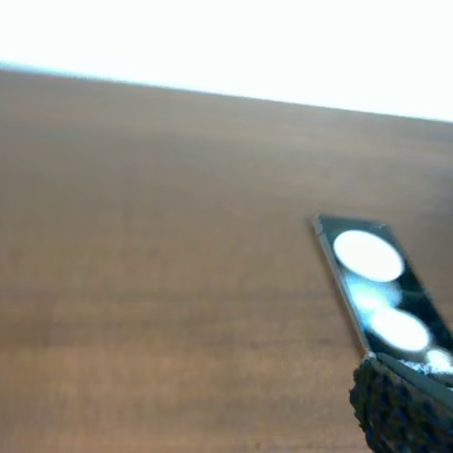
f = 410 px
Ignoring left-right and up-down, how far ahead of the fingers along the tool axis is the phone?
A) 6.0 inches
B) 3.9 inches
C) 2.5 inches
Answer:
A
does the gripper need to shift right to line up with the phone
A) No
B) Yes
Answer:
B
